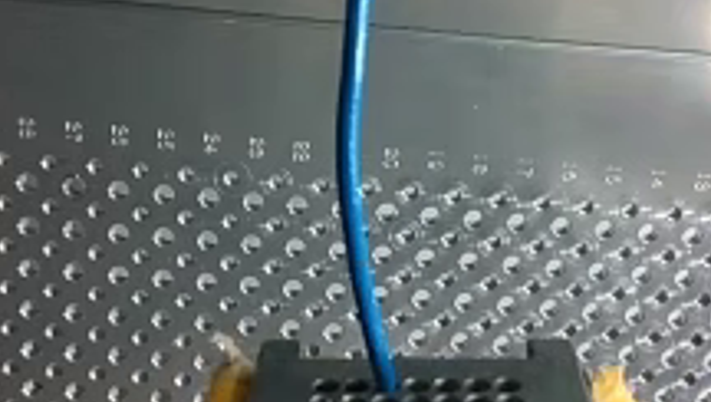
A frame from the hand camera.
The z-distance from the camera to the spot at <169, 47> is 43 centimeters.
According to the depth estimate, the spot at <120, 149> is 45 centimeters from the camera.
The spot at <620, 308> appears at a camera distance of 45 centimeters.
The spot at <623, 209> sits 44 centimeters from the camera.
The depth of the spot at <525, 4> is 42 centimeters.
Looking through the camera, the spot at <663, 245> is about 45 centimeters away.
